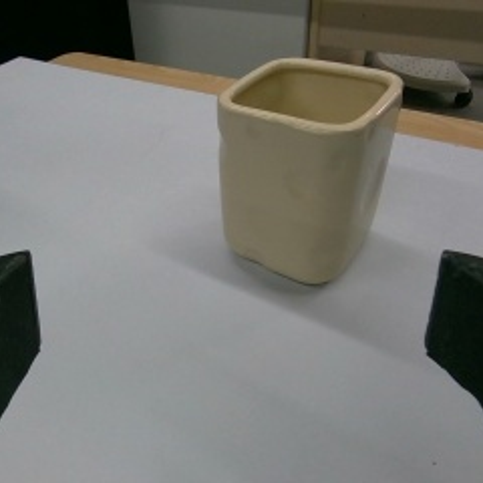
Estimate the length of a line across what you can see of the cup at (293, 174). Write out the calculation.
Real span ~ 12.5 cm
Edges: (273, 270), (318, 61)
Span in pixels = sqrt((318 - 273)**2 + (270 - 61)**2) = 214 px
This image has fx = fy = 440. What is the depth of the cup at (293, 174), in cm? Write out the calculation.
Depth = focal length * real span / span in pixels = 440 * 12.5 / 214 = 25.7 cm
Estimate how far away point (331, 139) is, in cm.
19.5
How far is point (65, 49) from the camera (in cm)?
141.5
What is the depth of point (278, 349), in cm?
23.4
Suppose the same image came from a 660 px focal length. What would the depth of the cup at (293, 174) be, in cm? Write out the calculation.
Depth = focal length * real span / span in pixels = 660 * 12.5 / 214 = 38.6 cm
